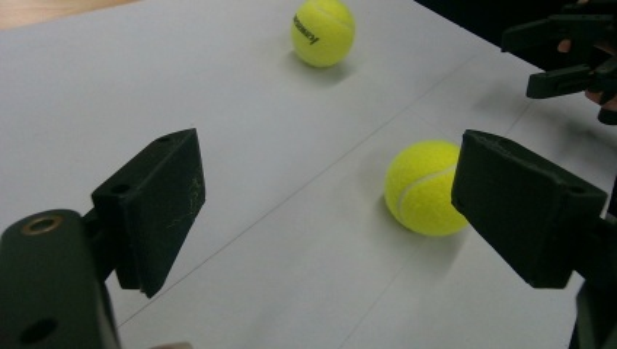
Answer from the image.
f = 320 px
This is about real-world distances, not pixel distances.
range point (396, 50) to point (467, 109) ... 12 centimetres
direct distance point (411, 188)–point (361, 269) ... 6 centimetres
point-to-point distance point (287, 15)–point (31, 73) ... 27 centimetres
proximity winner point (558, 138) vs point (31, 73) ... point (31, 73)
